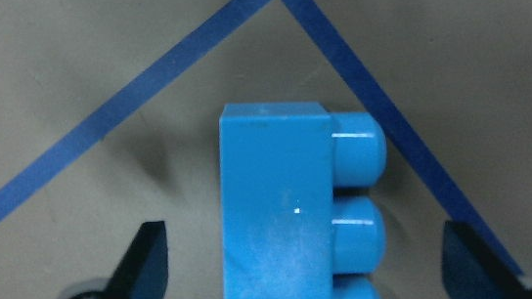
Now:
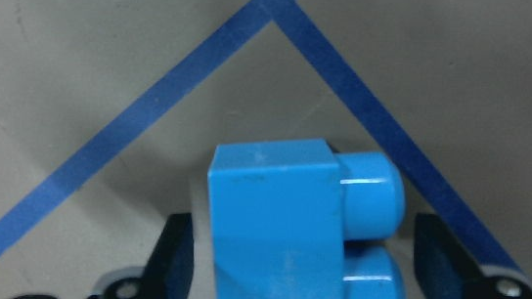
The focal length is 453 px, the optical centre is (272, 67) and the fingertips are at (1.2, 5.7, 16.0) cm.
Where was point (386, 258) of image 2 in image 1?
[370, 205]
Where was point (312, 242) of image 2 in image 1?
[305, 184]
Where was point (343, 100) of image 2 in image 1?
[337, 68]
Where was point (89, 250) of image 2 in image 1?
[108, 195]
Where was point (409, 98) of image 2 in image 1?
[394, 69]
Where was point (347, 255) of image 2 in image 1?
[336, 200]
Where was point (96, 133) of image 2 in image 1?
[119, 89]
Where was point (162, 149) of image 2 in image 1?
[177, 106]
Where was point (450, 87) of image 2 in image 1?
[430, 61]
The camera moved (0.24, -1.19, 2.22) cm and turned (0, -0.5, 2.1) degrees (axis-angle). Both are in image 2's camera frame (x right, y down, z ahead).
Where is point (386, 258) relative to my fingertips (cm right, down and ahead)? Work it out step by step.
Match in image 1: (370, 205)
Lens distortion: small
Corrected for the turn = (370, 205) rotated by (0, 0.5, -2.1) degrees = (379, 202)
Parallax in y = 202 - 258 = -56 px
Pixels from centre = 202 - 67 = 135 px
Depth = (focal length * move down - pixels from centre * move ahead) / parallax = (453 * (-1.19) - 135 * 2.22) / (-56) = (-539.07 - 299.7) / (-56) = -838.77 / (-56) = 15.0 cm
Right of the camera = (x - centre x) * depth / focal length = (386 - 272) * 15.0 / 453 = 3.8 cm
Down from the camera = (y - centre y) * depth / focal length = (258 - 67) * 15.0 / 453 = 6.3 cm
From the fingertips = (right, down, depth) - fingertips = (3.8, 6.3, 15.0) - (1.2, 5.7, 16.0) = (2.6, 0.6, -1.0) cm
Would the fingertips close on that exact spot? maybe
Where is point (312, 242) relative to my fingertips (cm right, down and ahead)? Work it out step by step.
Match in image 1: (305, 184)
Lens distortion: small
Corrected for the turn = (305, 184) rotated by (0, 0.5, -2.1) degrees = (313, 183)
Parallax in y = 183 - 242 = -59 px
Pixels from centre = 183 - 67 = 116 px
Depth = (focal length * move down - pixels from centre * move ahead) / parallax = (453 * (-1.19) - 116 * 2.22) / (-59) = (-539.07 - 257.52) / (-59) = -796.59 / (-59) = 13.5 cm
Right of the camera = (x - centre x) * depth / focal length = (312 - 272) * 13.5 / 453 = 1.2 cm
Down from the camera = (y - centre y) * depth / focal length = (242 - 67) * 13.5 / 453 = 5.2 cm
From the fingertips = (right, down, depth) - fingertips = (1.2, 5.2, 13.5) - (1.2, 5.7, 16.0) = (0.0, -0.5, -2.5) cm
Would the fingertips close on that exact spot? yes
